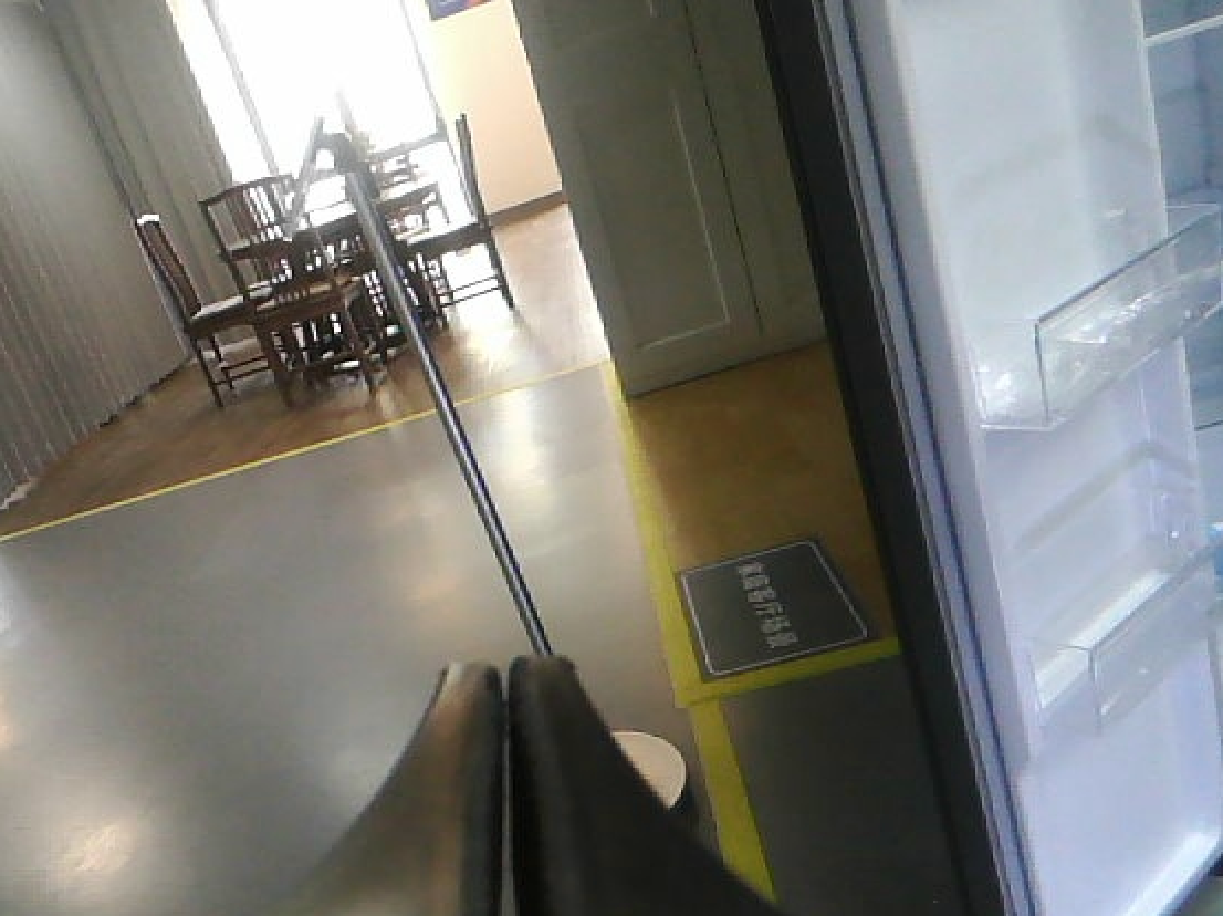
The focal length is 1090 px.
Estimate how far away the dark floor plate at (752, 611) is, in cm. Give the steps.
Actual size ≈ 29.7 cm
Opposite edges: (692, 628), (846, 587)
Size in the image = √((846 − 692)² + (628 − 587)²) = 159 px
Depth = focal length × actual size ÷ size in the image = 1090 × 29.7 ÷ 159 = 203.6 cm
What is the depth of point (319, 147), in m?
1.329
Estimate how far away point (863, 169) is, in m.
0.775
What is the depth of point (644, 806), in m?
0.087
